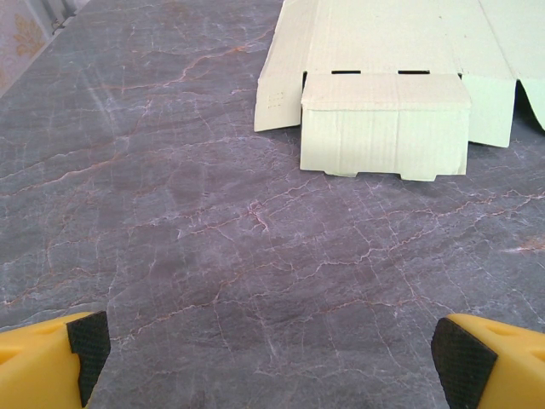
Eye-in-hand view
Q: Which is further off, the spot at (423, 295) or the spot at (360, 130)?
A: the spot at (360, 130)
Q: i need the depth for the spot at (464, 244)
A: approx. 0.18 m
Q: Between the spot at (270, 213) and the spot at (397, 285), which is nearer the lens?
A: the spot at (397, 285)
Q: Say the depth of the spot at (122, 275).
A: approx. 0.18 m
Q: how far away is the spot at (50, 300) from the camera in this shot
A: approx. 0.17 m
